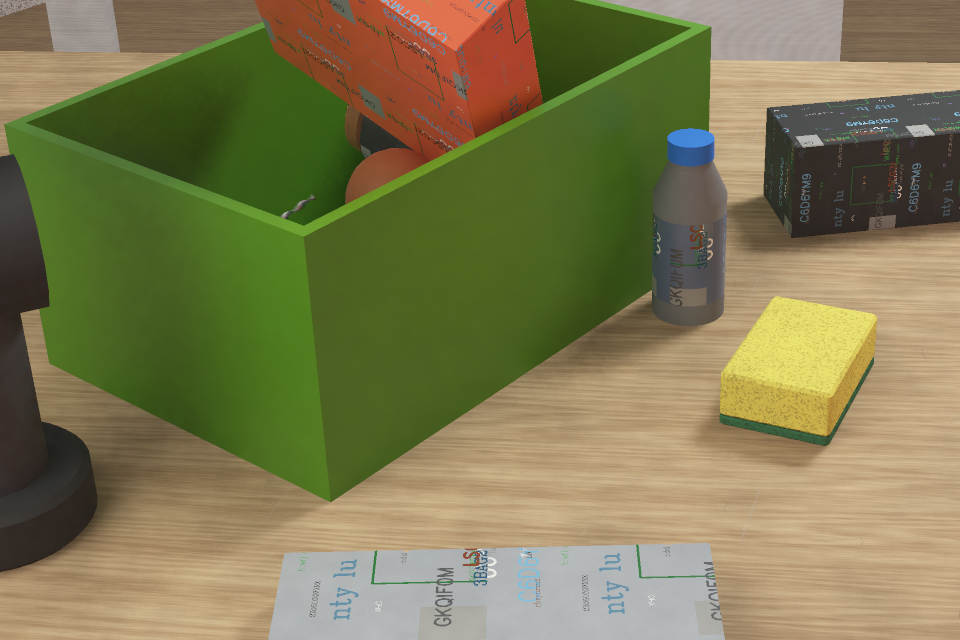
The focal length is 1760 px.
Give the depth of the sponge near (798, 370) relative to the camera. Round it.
41 inches
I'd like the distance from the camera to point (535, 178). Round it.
42 inches
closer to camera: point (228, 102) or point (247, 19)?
point (228, 102)
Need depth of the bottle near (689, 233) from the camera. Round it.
44 inches
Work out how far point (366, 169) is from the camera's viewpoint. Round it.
44 inches
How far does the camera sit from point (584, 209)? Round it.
44 inches
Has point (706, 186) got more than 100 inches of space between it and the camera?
no
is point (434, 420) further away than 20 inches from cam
yes
